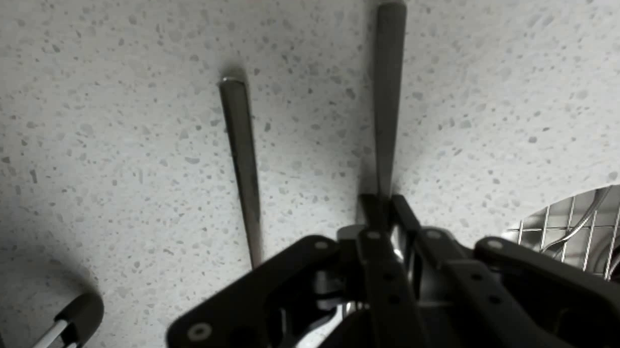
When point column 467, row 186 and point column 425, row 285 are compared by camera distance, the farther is point column 467, row 186.
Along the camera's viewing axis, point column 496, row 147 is 16.4 cm out.
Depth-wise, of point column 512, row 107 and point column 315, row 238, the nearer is point column 315, row 238.
